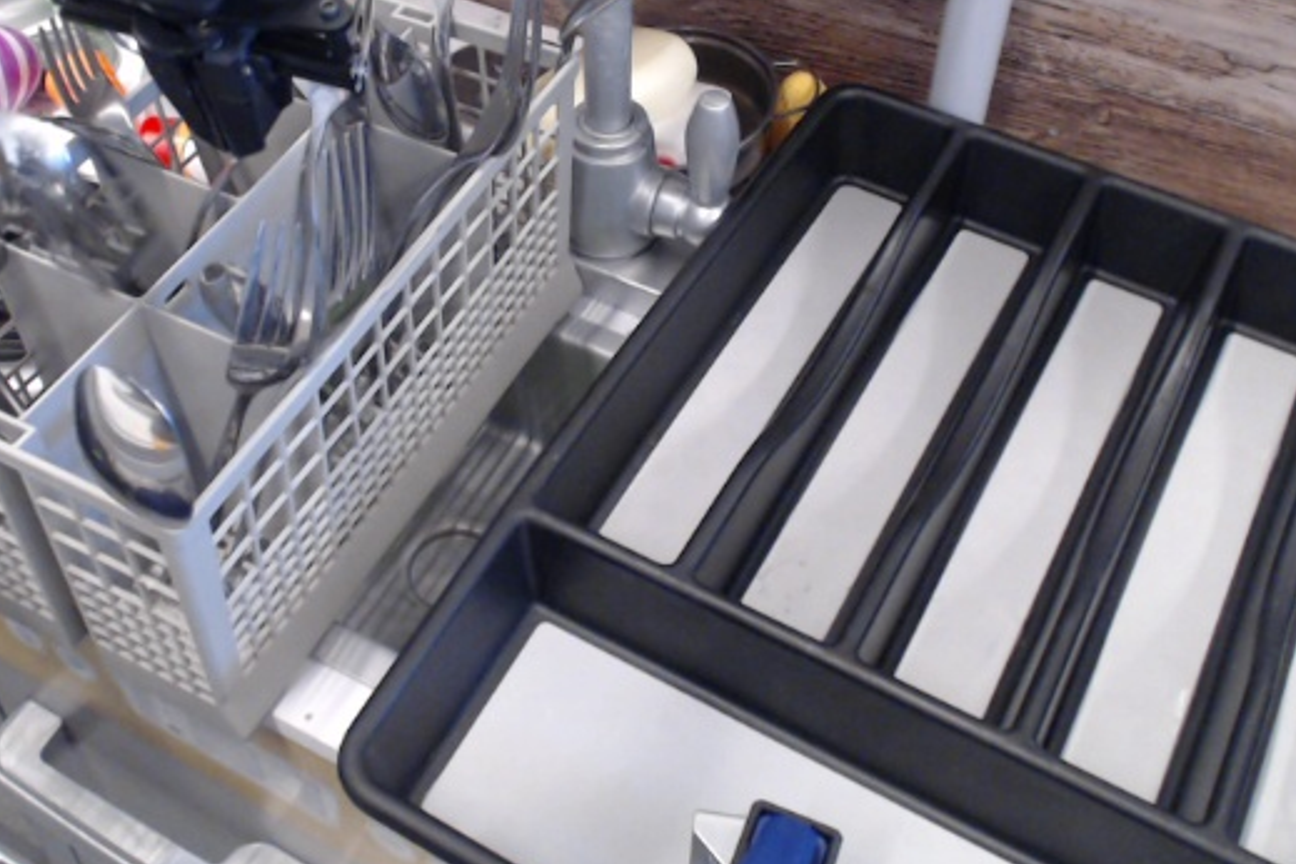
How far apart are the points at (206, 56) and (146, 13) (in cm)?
2.4
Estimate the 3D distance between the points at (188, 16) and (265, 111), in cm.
5.7
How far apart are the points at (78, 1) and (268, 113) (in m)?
0.07
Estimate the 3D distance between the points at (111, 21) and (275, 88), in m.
0.05
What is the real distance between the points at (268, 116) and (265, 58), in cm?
3.8
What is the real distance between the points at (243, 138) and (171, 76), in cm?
3.1
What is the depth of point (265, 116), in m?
0.48
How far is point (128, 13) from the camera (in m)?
0.45
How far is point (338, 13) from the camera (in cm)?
42.7
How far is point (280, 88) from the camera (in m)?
0.49
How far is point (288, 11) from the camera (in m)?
0.43
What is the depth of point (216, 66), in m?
0.45
